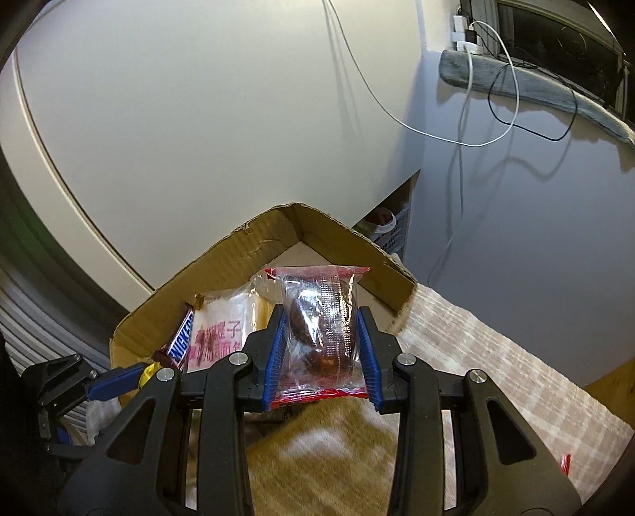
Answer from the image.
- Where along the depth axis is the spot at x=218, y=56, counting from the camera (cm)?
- 17.0 centimeters
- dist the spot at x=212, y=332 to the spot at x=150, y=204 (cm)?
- 14.5 centimeters
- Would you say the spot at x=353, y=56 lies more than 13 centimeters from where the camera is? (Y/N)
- Y
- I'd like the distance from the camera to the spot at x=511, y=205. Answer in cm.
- 43.1 centimeters
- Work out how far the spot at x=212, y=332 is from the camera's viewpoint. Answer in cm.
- 17.6 centimeters
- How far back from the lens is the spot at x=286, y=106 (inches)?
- 10.2 inches
